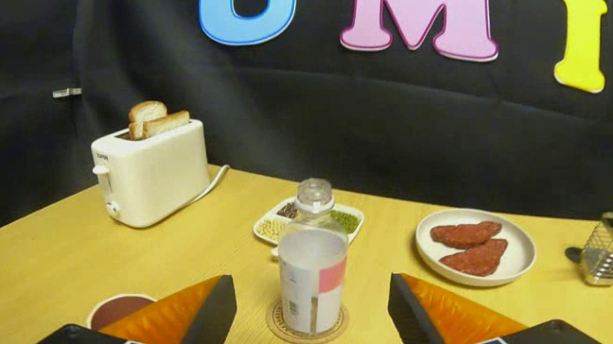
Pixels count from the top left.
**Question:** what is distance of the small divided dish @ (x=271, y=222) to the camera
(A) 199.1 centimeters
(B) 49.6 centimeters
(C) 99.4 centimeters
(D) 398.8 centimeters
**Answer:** B

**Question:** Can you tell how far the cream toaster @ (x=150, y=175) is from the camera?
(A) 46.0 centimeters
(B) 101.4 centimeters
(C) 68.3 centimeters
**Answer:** A

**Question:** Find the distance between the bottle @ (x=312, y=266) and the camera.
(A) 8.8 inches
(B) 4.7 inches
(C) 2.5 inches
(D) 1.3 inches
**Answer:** A

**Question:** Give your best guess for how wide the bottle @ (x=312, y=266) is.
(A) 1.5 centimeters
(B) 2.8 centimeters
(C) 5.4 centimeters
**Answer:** C

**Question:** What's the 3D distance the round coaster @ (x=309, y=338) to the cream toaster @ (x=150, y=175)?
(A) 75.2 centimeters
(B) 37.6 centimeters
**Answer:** B

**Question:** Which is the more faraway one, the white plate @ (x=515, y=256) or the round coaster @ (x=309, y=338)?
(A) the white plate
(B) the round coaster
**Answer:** A

